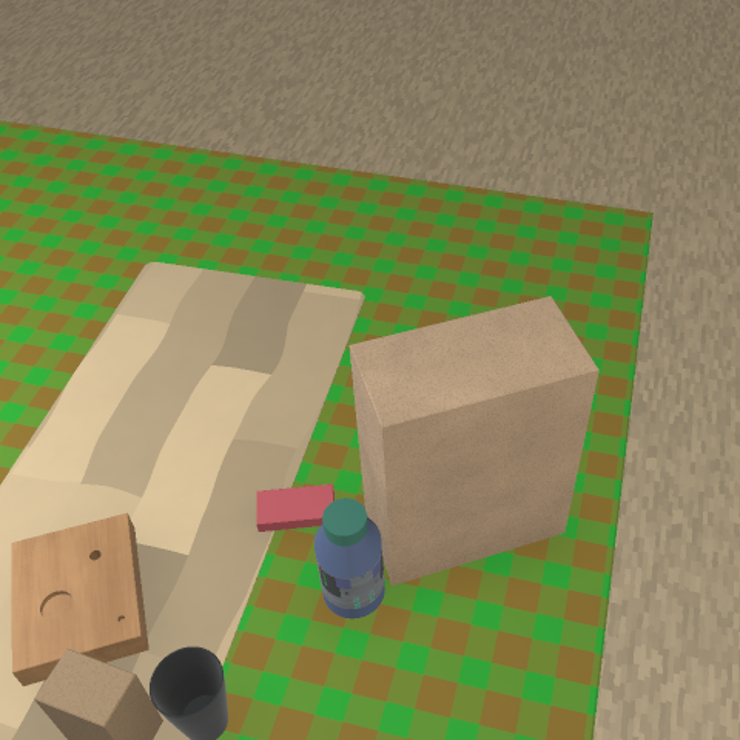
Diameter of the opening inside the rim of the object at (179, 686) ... 43 mm
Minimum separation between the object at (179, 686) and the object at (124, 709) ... 6 mm
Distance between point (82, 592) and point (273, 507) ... 152 mm
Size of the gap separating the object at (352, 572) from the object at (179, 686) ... 91 mm
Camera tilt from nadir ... 43°
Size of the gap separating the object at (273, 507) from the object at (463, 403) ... 24 mm
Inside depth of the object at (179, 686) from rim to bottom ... 57 mm
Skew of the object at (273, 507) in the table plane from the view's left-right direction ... 4°
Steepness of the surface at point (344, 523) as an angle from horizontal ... 0°
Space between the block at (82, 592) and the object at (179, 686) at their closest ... 53 mm
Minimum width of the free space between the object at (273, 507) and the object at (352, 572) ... 36 mm
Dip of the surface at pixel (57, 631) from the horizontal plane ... 0°
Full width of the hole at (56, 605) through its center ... 23 mm
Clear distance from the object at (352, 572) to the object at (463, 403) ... 5 mm
